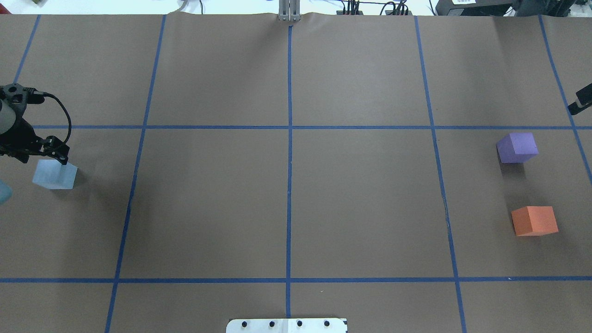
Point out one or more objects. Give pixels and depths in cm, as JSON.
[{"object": "black equipment box", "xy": [549, 8], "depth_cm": 114.9}, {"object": "black background cables", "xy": [353, 5], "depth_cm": 113.1}, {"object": "purple foam block", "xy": [516, 147], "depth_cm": 81.8}]
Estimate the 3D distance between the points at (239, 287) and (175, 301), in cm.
14.6
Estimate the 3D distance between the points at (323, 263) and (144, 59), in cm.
79.1
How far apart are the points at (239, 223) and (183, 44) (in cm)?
58.6
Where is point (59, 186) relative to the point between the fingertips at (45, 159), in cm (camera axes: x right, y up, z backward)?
2.3, -6.5, -1.7
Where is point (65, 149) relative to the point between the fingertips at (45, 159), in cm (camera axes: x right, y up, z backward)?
7.7, 2.3, 4.0
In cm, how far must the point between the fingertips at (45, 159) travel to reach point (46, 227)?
16.5
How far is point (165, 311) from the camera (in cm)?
73.1
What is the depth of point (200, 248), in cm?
78.6
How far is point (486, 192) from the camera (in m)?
0.837
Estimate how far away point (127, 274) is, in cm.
76.0
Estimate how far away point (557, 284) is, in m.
0.765
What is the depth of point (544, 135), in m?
0.899
